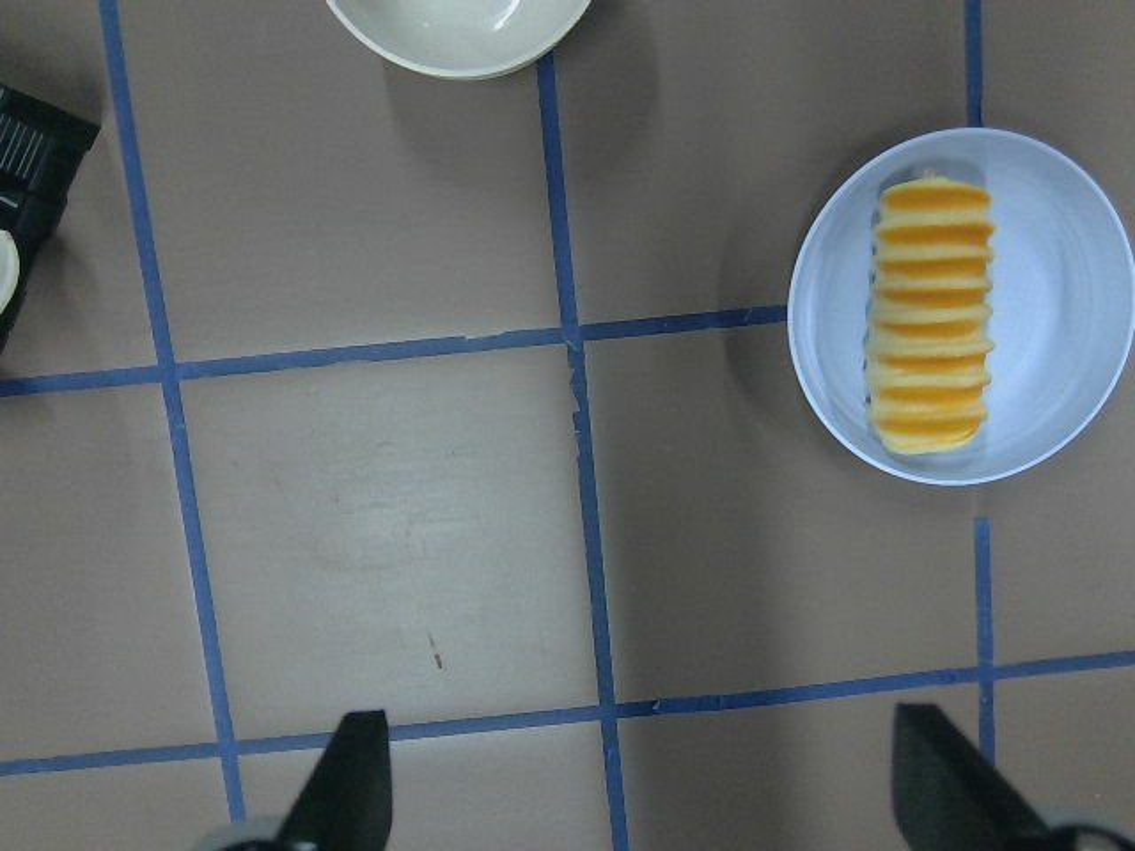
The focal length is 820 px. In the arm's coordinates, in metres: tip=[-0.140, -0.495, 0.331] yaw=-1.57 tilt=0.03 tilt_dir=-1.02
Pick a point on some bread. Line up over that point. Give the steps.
Bread: pixel (928, 344)
Spot straight below the gripper: (583, 469)
Offset right in the image ≈ 0.189 m
Offset up in the image ≈ 0.071 m
Image right, in the arm's axes = (cos(yaw), sin(yaw)) = (cos(-1.57), sin(-1.57)) = (0.001, -1.000)
Image up, in the arm's axes = (-sin(yaw), cos(yaw)) = (1.000, 0.001)
Move = offset right × image right + offset up × image up = 0.189 × (0.001, -1.000) + 0.071 × (1.000, 0.001) = (0.071, -0.189) m
Goal = tip + move = (-0.140, -0.495) + (0.071, -0.189) = (-0.069, -0.684) m
Distance to move = √(0.071² + (-0.189)²) = 0.202 m
Lined up already (within 0.02 m)? 0.202 ≥ 0.02, so no
